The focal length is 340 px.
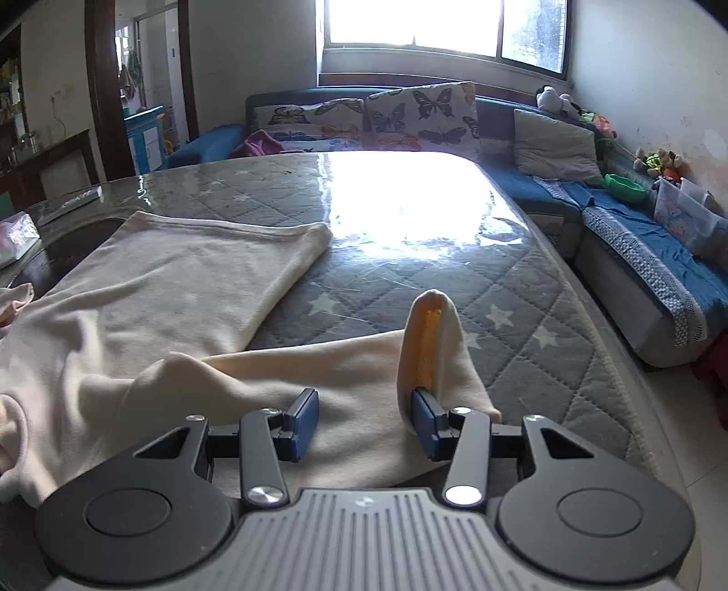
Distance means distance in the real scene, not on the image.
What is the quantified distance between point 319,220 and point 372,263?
0.10m

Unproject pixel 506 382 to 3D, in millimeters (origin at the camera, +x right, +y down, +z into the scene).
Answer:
(88, 41, 193)

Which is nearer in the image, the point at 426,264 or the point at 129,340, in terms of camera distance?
the point at 129,340

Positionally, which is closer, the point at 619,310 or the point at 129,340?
the point at 129,340

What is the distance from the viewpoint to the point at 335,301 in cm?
24.9

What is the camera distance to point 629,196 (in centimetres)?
132.7

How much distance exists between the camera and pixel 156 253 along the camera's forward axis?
29.5 centimetres

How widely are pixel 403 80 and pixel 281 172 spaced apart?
6.432ft

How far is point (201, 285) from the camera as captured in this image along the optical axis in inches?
9.94

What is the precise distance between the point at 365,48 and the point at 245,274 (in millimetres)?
2547

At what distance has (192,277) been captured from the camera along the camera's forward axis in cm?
26.2

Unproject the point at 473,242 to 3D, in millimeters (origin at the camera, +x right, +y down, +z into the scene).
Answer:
(109, -72, 318)

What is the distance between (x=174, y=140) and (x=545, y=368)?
447.8 centimetres

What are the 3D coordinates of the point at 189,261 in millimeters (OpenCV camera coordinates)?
(-159, -50, 280)

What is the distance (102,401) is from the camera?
14.4cm

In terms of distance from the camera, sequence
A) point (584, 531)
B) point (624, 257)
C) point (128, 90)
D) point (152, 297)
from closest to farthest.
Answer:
point (584, 531), point (152, 297), point (624, 257), point (128, 90)

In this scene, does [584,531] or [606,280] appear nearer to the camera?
[584,531]

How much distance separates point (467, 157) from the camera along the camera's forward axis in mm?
1648

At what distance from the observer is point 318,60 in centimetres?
158.1

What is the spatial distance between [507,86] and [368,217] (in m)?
2.67

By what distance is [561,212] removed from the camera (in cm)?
131.7

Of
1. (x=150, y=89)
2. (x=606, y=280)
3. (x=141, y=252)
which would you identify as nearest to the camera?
(x=141, y=252)

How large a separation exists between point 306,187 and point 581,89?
2.89 meters
